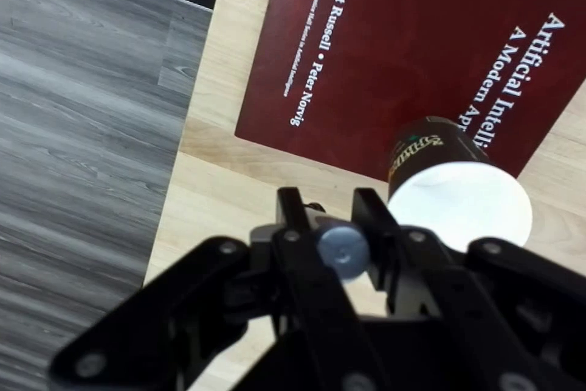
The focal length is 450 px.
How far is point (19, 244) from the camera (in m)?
1.866
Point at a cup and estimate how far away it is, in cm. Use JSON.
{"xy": [457, 197], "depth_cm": 27.9}
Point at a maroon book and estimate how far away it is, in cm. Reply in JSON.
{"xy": [462, 36], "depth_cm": 33.0}
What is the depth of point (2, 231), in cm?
184.1
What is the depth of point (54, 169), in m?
1.636
